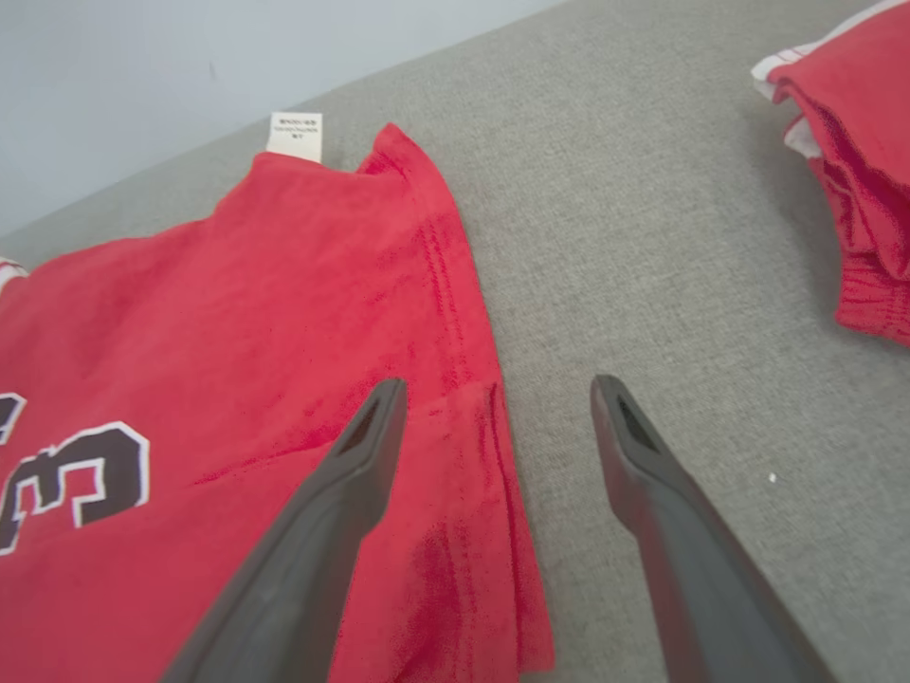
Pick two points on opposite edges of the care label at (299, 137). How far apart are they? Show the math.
True size: about 2.5 cm
Edges: (269, 136), (320, 138)
Size in pixels = sqrt((320 - 269)^2 + (138 - 136)^2) = 51 px
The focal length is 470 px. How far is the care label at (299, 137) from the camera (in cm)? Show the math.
Depth = focal length * true size / size in pixels = 470 * 2.5 / 51 = 23.0 cm
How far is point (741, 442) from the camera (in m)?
0.15
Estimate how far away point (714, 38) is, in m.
0.26
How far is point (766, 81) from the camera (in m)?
0.19
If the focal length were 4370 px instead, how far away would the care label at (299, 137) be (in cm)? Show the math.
Depth = focal length * true size / size in pixels = 4370 * 2.5 / 51 = 214.2 cm
